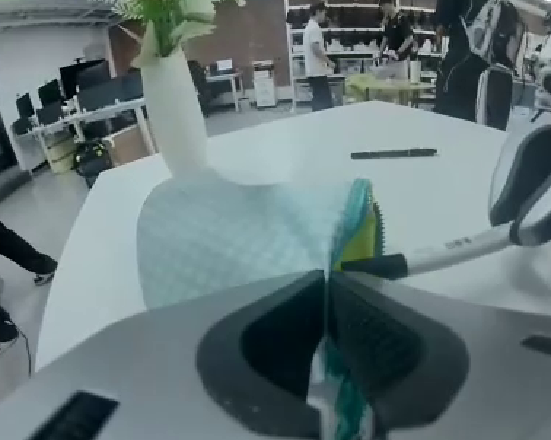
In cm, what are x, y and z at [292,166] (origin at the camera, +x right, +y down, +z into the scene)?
(2.4, -7.8, 32.1)

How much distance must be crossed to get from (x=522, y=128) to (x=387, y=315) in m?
0.200

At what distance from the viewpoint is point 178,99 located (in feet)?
0.844

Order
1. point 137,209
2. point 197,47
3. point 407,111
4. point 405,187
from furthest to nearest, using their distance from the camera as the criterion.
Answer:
point 197,47 > point 407,111 > point 137,209 > point 405,187

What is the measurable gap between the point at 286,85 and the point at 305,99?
0.623m

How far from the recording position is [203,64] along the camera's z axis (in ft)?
13.127

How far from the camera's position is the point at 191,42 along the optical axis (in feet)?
12.282

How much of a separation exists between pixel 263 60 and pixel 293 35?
2.938ft

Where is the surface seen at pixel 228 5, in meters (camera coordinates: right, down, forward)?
(-1.209, -4.153, 3.149)

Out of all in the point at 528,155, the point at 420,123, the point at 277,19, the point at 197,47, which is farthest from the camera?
the point at 197,47

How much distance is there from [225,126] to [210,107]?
148.1cm

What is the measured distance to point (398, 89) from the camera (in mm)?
1138

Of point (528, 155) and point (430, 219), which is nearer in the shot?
point (528, 155)

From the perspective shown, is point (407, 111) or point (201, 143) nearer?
point (201, 143)

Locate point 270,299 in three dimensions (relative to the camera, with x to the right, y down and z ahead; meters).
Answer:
(-0.002, 0.030, 0.084)

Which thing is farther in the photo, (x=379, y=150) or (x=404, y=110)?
(x=404, y=110)

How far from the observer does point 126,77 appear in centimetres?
178.7

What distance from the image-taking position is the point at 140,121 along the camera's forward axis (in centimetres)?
198.2

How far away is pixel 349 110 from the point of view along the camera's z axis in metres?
0.555

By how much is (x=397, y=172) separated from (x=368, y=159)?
55 millimetres

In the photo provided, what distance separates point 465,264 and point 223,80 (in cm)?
499.0

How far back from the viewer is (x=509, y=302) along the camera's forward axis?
108mm

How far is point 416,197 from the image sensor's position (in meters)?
0.219
